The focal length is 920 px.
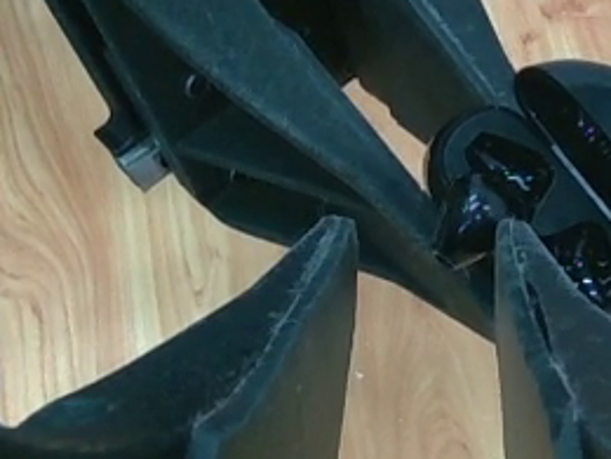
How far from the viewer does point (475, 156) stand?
161 millimetres

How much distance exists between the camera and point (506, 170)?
0.527 feet

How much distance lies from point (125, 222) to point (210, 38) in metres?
0.256

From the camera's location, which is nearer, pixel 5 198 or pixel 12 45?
pixel 5 198

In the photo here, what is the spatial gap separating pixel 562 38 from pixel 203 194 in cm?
29.5

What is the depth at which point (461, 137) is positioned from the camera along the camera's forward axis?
0.528 ft

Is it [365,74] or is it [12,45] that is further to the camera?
[12,45]

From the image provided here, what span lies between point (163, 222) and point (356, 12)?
0.224 m

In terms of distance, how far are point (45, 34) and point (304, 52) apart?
0.990 feet

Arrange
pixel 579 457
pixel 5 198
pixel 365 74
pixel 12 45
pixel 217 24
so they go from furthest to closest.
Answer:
pixel 12 45
pixel 5 198
pixel 365 74
pixel 217 24
pixel 579 457

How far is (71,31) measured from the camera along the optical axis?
0.194 metres

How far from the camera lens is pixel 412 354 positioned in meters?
0.391

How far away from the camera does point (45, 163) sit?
418 mm

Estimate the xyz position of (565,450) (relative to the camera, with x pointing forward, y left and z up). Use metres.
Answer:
(0.062, -0.018, -0.015)

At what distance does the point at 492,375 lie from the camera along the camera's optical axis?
0.389 m

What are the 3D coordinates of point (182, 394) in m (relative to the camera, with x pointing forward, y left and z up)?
(0.084, 0.010, -0.014)

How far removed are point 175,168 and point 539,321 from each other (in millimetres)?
128

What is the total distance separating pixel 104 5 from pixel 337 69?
69 mm

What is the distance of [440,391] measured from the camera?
0.386 meters

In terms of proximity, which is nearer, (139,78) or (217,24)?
(217,24)

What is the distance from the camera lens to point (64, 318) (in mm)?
394

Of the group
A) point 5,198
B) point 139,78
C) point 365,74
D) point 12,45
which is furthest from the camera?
point 12,45

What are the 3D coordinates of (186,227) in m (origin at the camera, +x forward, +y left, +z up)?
(0.409, 0.049, 0.002)
